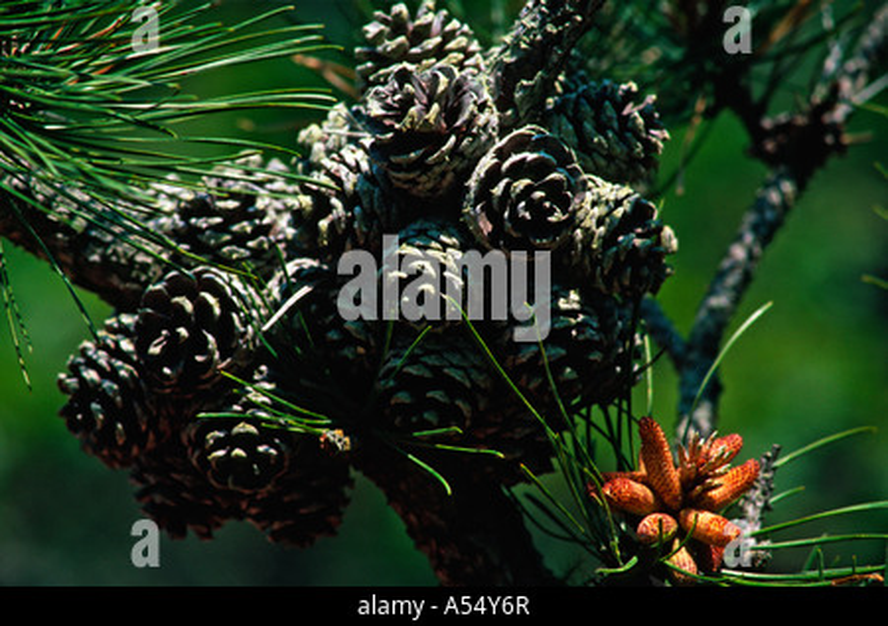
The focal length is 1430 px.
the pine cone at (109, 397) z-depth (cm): 48.2
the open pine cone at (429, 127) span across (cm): 4.3
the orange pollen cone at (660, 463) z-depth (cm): 47.4
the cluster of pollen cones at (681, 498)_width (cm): 5.5
